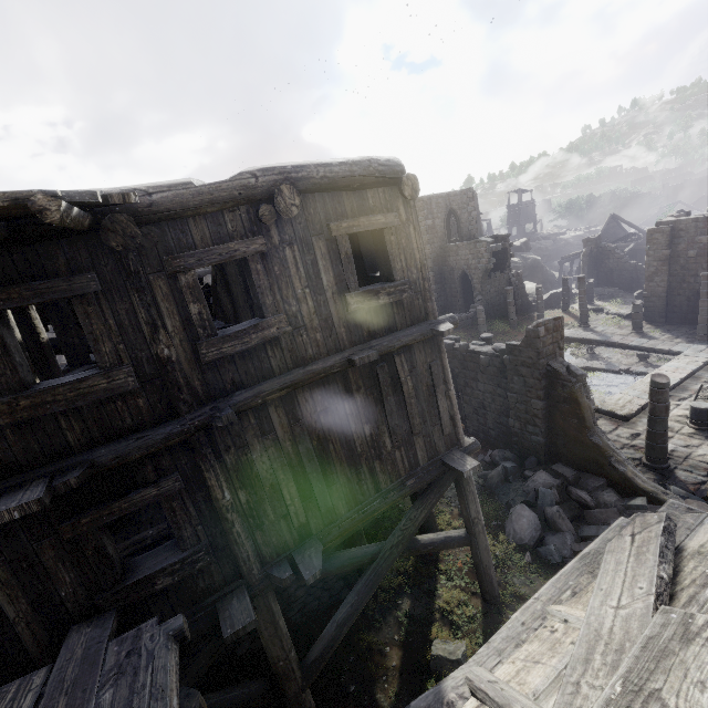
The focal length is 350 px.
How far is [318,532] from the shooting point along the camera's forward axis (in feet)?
19.6

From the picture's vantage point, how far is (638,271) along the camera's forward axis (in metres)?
33.5

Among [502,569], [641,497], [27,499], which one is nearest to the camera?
[27,499]

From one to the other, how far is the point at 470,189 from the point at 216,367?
114 feet

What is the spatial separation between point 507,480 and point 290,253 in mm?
11113

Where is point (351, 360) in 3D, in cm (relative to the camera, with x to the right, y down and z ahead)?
(-4, 10, 569)

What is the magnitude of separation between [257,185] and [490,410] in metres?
12.7

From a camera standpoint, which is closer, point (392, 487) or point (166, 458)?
point (166, 458)

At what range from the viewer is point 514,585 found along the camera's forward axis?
8836 millimetres

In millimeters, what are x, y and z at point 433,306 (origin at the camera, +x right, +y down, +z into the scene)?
(1494, -888, 6688)

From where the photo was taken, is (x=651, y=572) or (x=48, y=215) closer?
(x=651, y=572)

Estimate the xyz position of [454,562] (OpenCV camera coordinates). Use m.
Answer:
(2.75, 5.72, 9.72)

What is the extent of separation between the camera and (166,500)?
478 centimetres

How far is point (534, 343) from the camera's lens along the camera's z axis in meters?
11.3

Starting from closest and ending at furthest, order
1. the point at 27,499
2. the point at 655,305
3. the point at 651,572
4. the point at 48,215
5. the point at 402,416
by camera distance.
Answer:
1. the point at 651,572
2. the point at 48,215
3. the point at 27,499
4. the point at 402,416
5. the point at 655,305

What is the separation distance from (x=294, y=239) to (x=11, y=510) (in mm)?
4487

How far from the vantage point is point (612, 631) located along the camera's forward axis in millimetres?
2371

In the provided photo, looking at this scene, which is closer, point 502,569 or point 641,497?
point 502,569

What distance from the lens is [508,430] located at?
13867mm

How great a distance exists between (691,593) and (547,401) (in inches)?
398

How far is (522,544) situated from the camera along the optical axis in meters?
9.93

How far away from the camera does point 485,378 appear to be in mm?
14102

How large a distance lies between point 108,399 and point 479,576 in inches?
339
